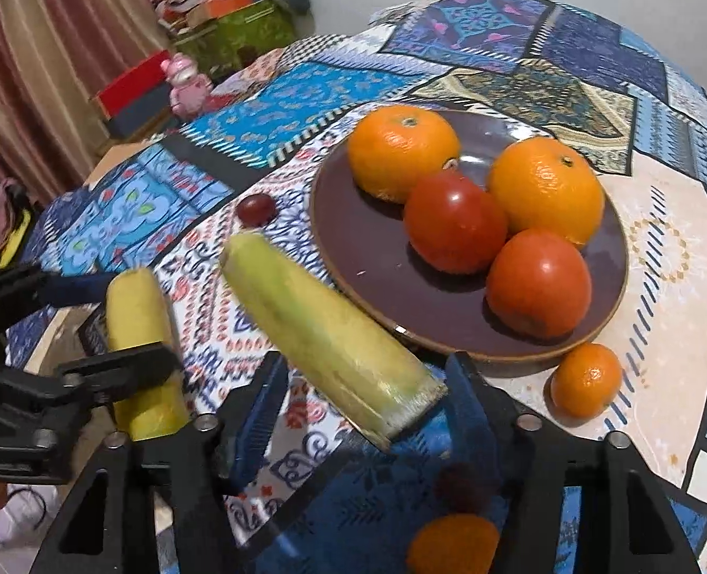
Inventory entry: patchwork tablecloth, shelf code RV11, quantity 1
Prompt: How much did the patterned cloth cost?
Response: Can't tell from the photo

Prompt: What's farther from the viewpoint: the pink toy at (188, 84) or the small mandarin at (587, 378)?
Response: The pink toy

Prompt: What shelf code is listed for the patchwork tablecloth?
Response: RV11

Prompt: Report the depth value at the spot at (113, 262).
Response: Approximately 188 millimeters

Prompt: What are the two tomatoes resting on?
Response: A dark plate

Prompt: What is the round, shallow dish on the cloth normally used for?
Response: Serving or holding food

